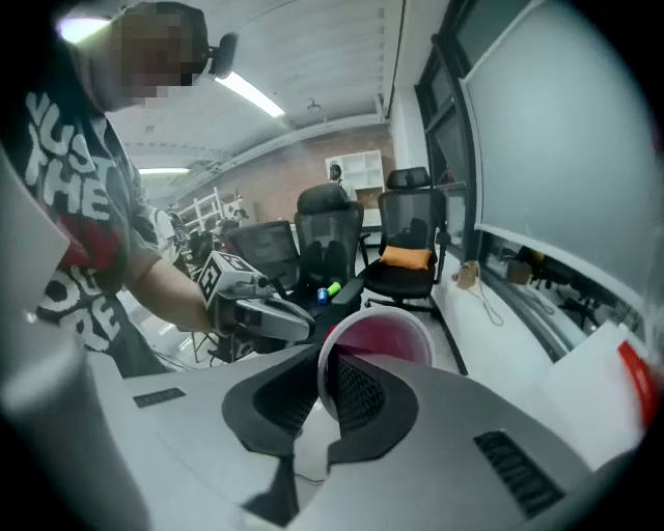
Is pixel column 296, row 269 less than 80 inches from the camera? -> Yes.
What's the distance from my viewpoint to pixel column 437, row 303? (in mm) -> 1190 millimeters.
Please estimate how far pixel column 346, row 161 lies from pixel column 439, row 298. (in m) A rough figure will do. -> 2.62 meters.
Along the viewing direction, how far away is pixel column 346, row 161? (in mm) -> 2505 millimeters.
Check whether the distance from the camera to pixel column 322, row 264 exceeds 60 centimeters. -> Yes.
